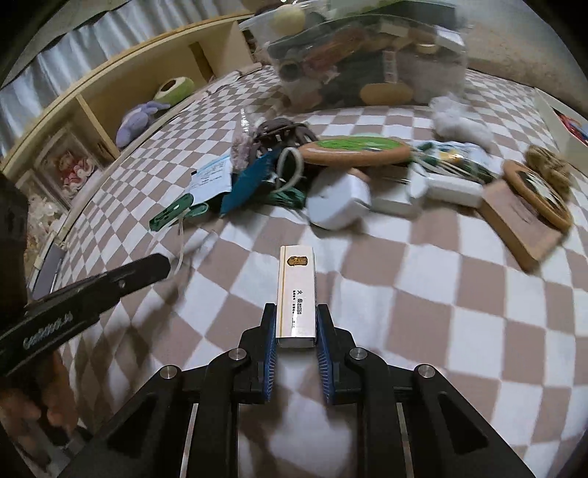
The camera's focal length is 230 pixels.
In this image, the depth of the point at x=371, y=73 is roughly 10.2 in.
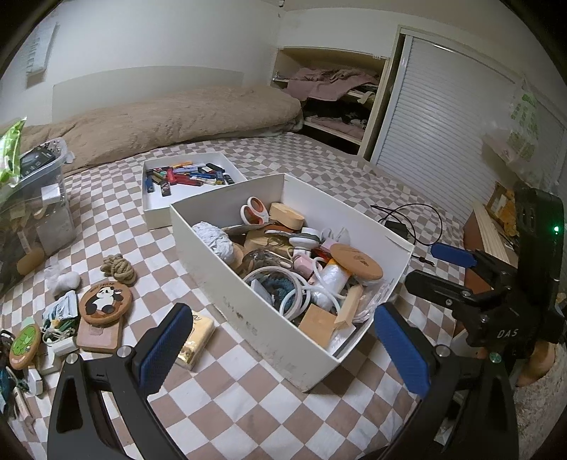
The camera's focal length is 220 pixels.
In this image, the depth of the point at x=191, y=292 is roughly 12.3 in.
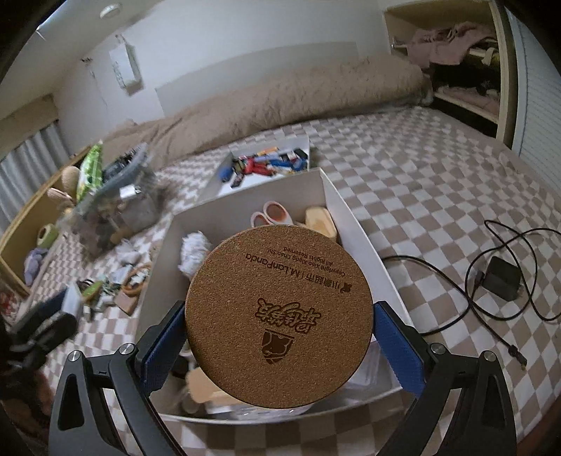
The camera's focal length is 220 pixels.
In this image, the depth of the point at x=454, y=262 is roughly 10.3 in.
